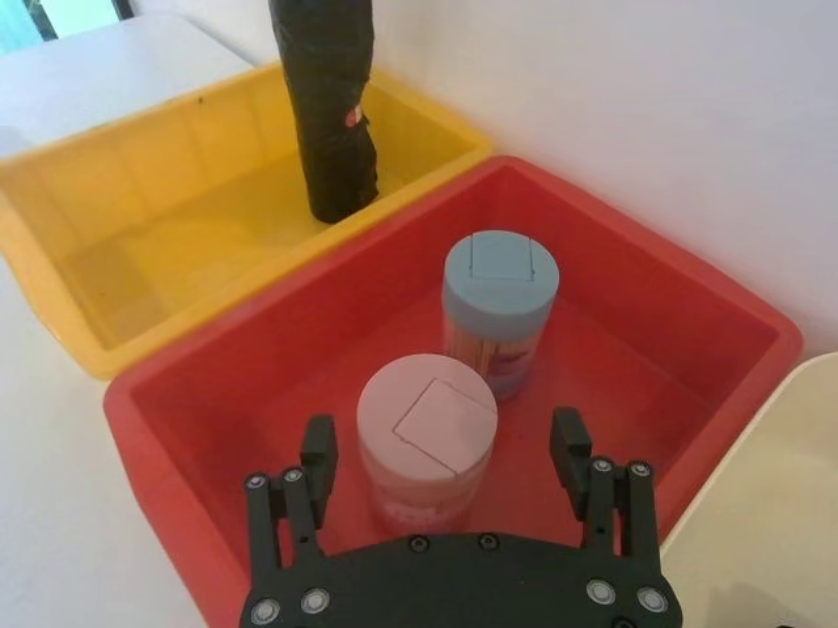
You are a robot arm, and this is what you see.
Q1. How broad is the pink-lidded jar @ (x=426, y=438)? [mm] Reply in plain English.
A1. The pink-lidded jar @ (x=426, y=438) is approximately 46 millimeters in width.

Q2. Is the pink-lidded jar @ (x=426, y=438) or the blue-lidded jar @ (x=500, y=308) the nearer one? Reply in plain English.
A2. Comparing how far the pink-lidded jar @ (x=426, y=438) and the blue-lidded jar @ (x=500, y=308) are from the camera, the nearer is the pink-lidded jar.

